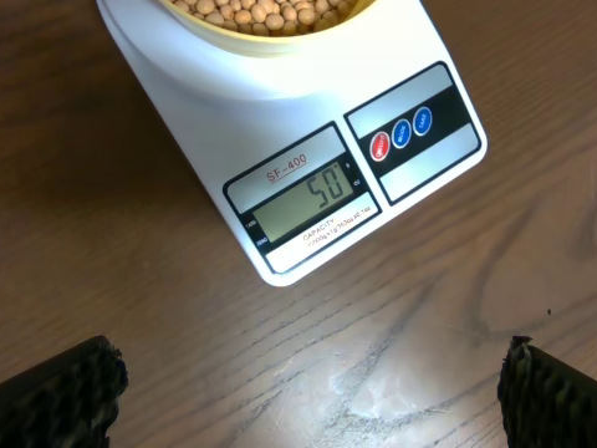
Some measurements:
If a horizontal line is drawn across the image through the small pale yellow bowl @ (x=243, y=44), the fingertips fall below it.
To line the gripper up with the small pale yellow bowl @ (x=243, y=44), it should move 2.9 cm to the left and 6.6 cm up.
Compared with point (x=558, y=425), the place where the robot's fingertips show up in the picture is higher.
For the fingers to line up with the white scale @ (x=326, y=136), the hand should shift 0.5 cm to the right.
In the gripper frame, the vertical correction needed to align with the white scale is 2.1 cm up.
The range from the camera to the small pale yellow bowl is 16.0 cm.
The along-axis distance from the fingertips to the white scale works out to 13.7 cm.
